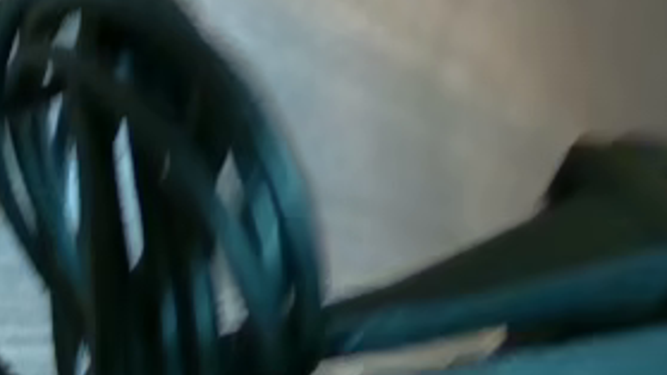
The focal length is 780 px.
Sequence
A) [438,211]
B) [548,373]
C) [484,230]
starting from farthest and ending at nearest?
[484,230] > [438,211] > [548,373]

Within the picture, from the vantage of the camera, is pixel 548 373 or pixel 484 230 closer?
pixel 548 373

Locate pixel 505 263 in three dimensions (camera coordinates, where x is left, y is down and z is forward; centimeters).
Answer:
(-2.8, 1.2, 13.4)

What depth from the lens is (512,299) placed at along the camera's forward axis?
0.430 feet

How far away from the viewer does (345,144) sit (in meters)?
0.395

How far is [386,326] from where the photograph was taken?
0.418 ft

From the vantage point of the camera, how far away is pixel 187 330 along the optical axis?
114 mm

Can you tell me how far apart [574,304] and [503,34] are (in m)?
0.397

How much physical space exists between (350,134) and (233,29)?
0.106 m

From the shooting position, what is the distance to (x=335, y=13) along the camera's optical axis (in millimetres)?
361

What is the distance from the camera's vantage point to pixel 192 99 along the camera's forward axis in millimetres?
113

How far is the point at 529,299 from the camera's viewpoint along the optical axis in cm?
13.2

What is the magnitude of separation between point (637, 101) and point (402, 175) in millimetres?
413

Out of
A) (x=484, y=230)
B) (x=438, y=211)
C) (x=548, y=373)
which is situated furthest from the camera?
(x=484, y=230)

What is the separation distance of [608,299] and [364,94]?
269mm

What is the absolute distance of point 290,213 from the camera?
11.6 centimetres

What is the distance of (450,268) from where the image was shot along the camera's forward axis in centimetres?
13.4

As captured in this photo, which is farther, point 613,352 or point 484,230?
point 484,230

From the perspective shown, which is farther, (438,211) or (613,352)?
(438,211)

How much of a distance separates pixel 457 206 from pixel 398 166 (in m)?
0.087

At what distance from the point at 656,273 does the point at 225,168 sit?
0.239ft

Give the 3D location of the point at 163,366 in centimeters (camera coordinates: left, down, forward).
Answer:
(2.5, 2.6, 11.3)

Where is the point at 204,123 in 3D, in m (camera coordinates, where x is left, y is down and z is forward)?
(0.019, -0.010, 0.113)
